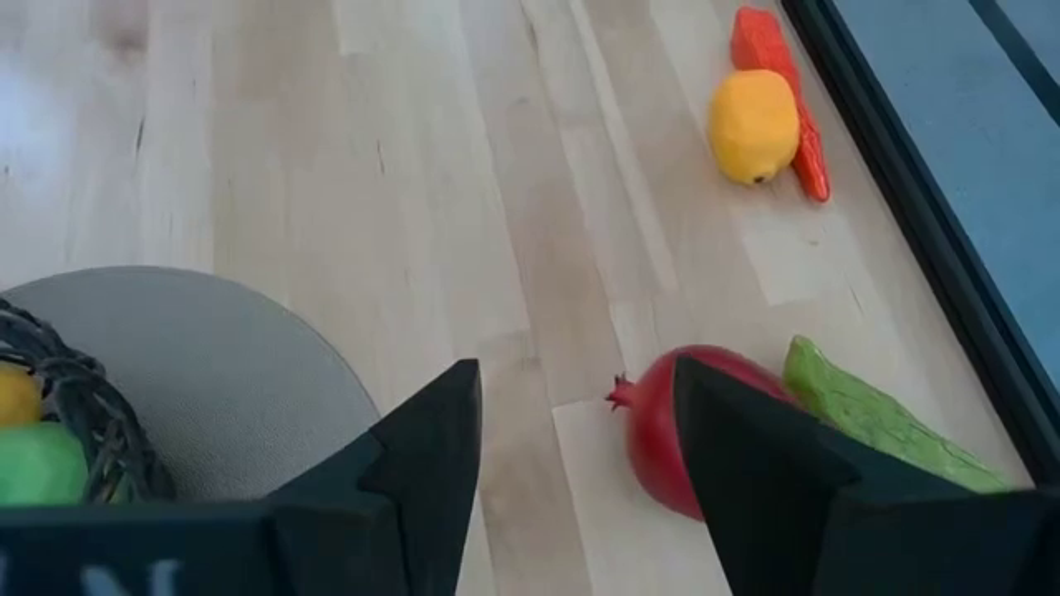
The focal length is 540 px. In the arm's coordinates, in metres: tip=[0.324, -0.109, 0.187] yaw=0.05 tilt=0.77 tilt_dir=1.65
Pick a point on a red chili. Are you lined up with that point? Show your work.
Red chili: pixel (779, 67)
Spot straight below the gripper: (557, 477)
Gap right in the picture ≈ 0.150 m
Gap up in the picture ≈ 0.253 m
Picture right, in the arm's axes = (cos(yaw), sin(yaw)) = (cos(0.05), sin(0.05)) = (0.999, 0.050)
Picture up, in the arm's axes = (-sin(yaw), cos(yaw)) = (-0.050, 0.999)
Move = gap right × picture right + gap up × picture up = 0.150 × (0.999, 0.050) + 0.253 × (-0.050, 0.999) = (0.137, 0.260) m
New position = tip + move = (0.324, -0.109) + (0.137, 0.260) = (0.461, 0.151) m
Length of the move = √(0.137² + 0.260²) = 0.294 m
Lined up (within 0.02 m)? 0.294 ≥ 0.02, so no
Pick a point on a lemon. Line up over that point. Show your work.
Lemon: pixel (754, 123)
Spot straight below the gripper: (557, 477)
Gap right in the picture ≈ 0.121 m
Gap up in the picture ≈ 0.197 m
Picture right, in the arm's axes = (cos(yaw), sin(yaw)) = (cos(0.05), sin(0.05)) = (0.999, 0.050)
Picture up, in the arm's axes = (-sin(yaw), cos(yaw)) = (-0.050, 0.999)
Move = gap right × picture right + gap up × picture up = 0.121 × (0.999, 0.050) + 0.197 × (-0.050, 0.999) = (0.111, 0.203) m
New position = tip + move = (0.324, -0.109) + (0.111, 0.203) = (0.435, 0.094) m
Length of the move = √(0.111² + 0.203²) = 0.231 m
Lined up before moving (within 0.02 m)? 0.231 ≥ 0.02, so no
